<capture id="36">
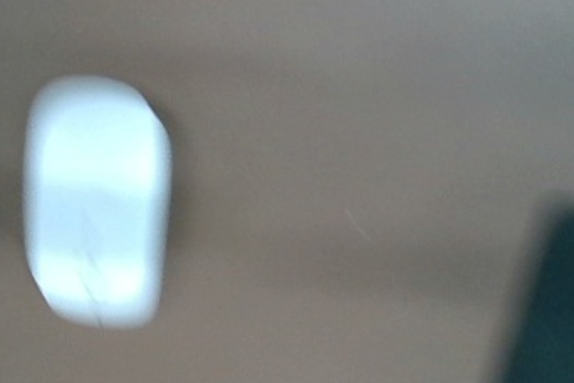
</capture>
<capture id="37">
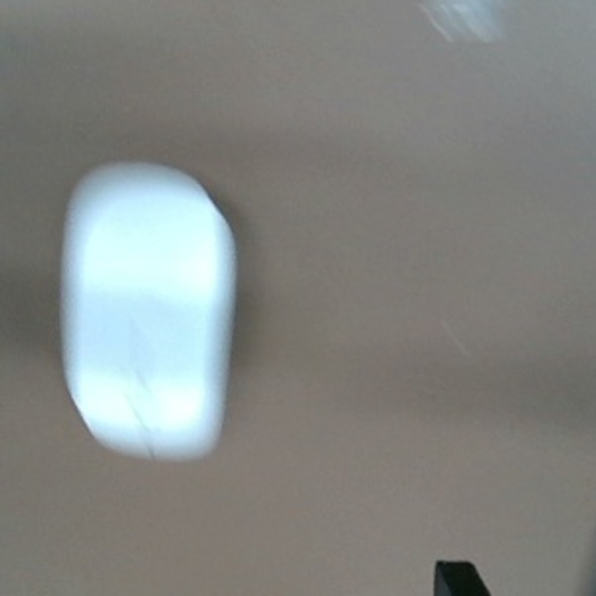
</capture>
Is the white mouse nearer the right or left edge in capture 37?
left
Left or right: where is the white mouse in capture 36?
left
